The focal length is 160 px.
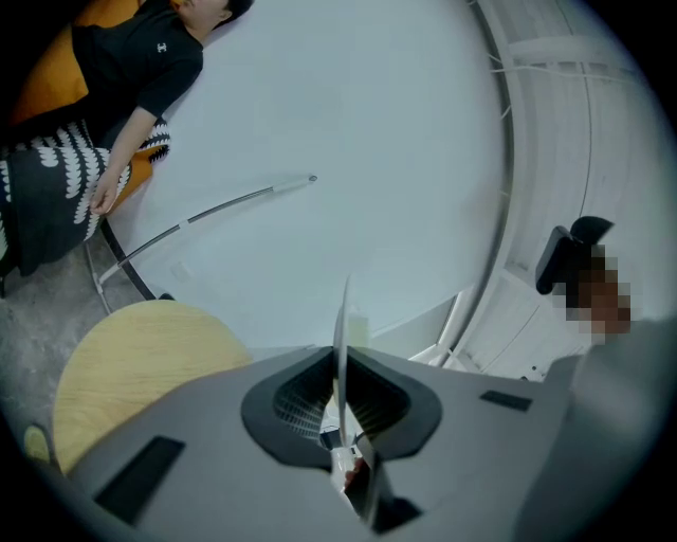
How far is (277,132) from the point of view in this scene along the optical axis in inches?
18.21

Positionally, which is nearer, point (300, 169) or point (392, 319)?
point (300, 169)

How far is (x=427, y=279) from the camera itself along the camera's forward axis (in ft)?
3.661

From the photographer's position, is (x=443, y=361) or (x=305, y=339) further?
(x=443, y=361)

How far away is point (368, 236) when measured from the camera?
0.793 m

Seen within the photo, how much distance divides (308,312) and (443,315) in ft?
6.149

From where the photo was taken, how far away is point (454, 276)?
1227 millimetres

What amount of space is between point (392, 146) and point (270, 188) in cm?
57.2

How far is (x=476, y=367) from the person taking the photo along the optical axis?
188.0 cm

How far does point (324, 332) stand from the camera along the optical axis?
1.043m

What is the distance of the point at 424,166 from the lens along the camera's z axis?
691 millimetres

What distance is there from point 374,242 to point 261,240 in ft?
1.811

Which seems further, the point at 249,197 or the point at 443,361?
the point at 443,361

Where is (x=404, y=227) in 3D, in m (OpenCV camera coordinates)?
(0.359, -0.241, 0.830)

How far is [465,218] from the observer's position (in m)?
0.950

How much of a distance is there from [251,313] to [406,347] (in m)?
1.979

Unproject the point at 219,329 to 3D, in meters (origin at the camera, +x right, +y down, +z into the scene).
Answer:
(-0.327, 0.161, 0.363)
